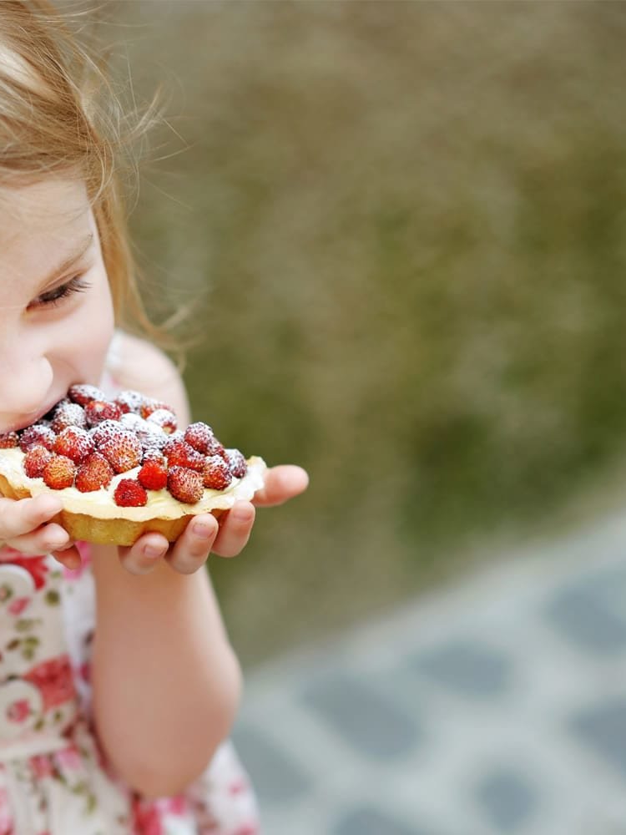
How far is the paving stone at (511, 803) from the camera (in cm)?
260.4
